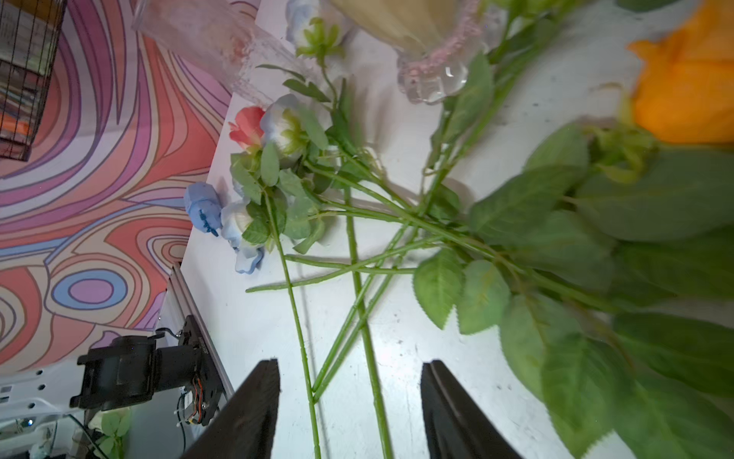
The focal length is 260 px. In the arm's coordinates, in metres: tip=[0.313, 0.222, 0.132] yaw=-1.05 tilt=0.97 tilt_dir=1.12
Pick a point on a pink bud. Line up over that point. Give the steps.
Pink bud: at (247, 127)
Going straight down, the gripper lands at: (466, 343)
Error right in the picture ~ -0.229 m
Error up in the picture ~ 0.238 m
Picture right, in the arm's axes = (cos(yaw), sin(yaw)) = (cos(-1.05), sin(-1.05)) = (0.498, -0.867)
Picture up, in the arm's axes = (-sin(yaw), cos(yaw)) = (0.867, 0.498)
Move = error right * picture right + error up * picture up = -0.229 * (0.498, -0.867) + 0.238 * (0.867, 0.498) = (0.092, 0.317) m
New position = tip + move = (0.313, 0.222) + (0.092, 0.317) = (0.405, 0.539) m
Distance to move = sqrt(0.092**2 + 0.317**2) = 0.330 m
Lined up already (within 0.02 m)? 0.330 >= 0.02, so no
